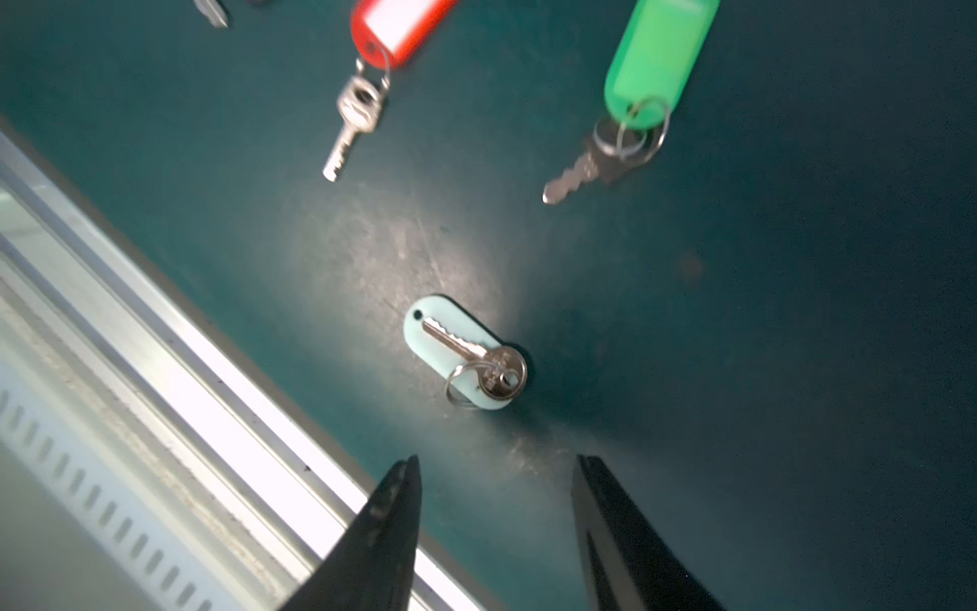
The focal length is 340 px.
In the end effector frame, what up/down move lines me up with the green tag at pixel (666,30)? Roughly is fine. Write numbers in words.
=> up: one hundred nine millimetres
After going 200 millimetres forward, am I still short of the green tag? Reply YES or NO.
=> NO
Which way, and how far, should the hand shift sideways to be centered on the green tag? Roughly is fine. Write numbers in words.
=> right: fifty-one millimetres
